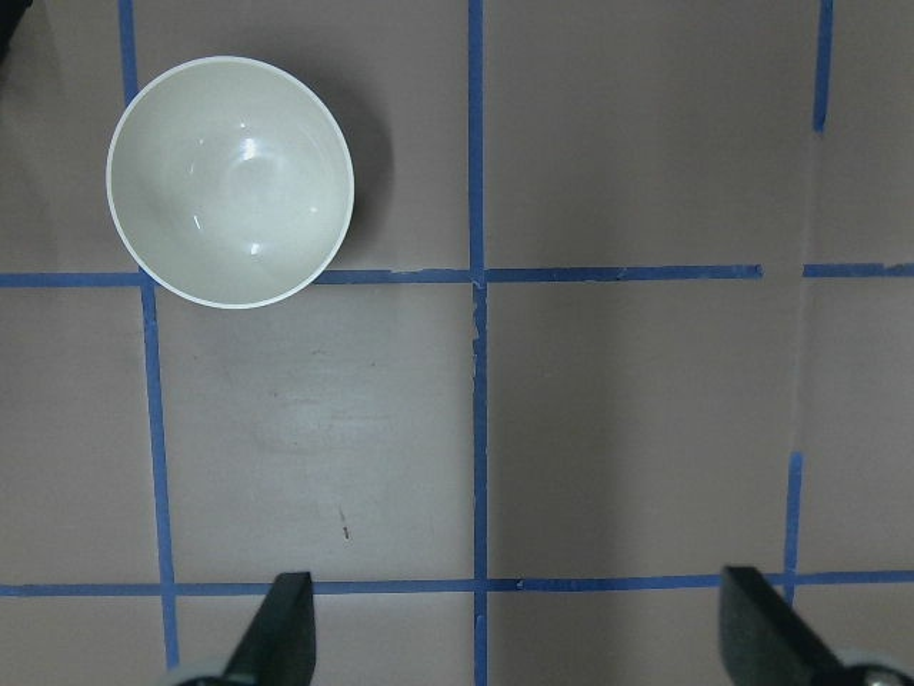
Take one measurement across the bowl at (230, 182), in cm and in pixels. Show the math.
Physical size ≈ 15.3 cm
Edges: (229, 56), (229, 307)
Size in pixels = 307 - 56 = 251 px
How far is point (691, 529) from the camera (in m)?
0.51
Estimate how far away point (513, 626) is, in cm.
52.0
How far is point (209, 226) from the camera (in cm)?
47.6
